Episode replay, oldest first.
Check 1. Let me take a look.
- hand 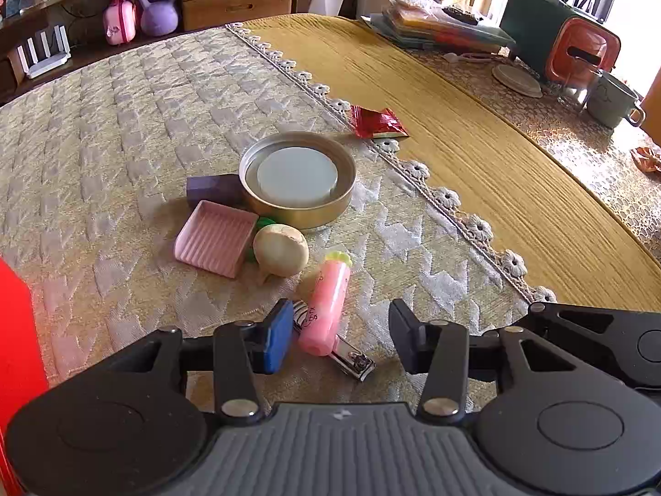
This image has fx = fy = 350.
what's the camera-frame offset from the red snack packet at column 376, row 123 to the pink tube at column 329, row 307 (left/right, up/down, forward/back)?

Left 3.6 cm, down 12.3 cm, back 11.0 cm.

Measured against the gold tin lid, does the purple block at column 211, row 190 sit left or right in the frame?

Left.

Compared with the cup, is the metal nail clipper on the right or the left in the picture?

Left.

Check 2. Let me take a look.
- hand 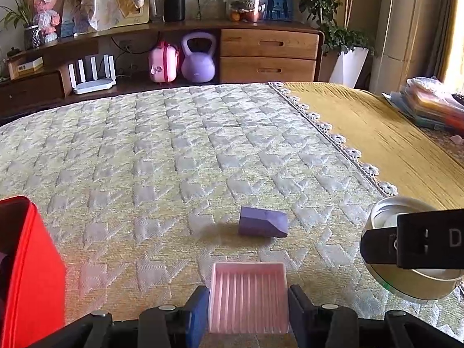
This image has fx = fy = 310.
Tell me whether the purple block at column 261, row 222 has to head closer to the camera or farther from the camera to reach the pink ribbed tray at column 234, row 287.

Closer.

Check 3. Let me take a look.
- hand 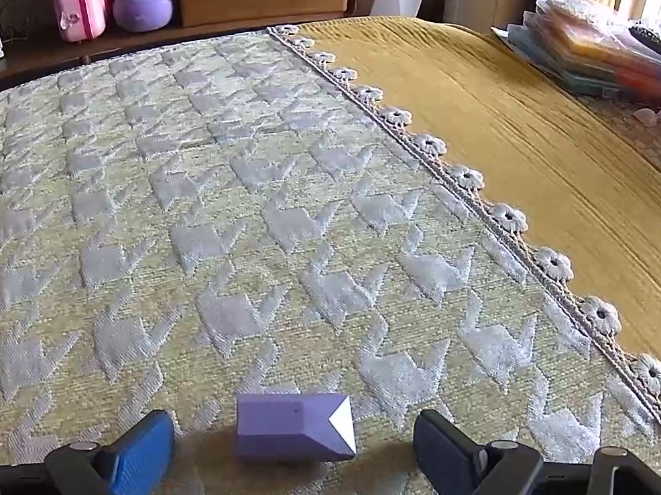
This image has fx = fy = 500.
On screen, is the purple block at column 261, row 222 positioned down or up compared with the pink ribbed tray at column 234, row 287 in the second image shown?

Up.

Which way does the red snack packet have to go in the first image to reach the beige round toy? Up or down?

Down.

